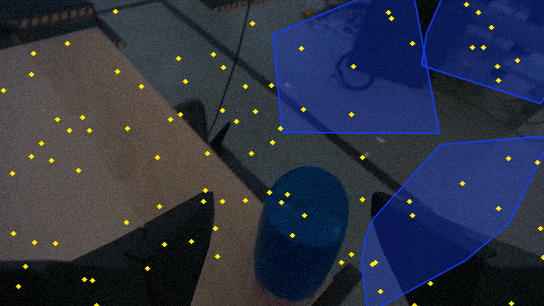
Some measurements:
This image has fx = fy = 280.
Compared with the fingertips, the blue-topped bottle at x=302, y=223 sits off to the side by 0.3 cm to the right.
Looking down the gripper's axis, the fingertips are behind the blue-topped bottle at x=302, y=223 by 0.6 cm.
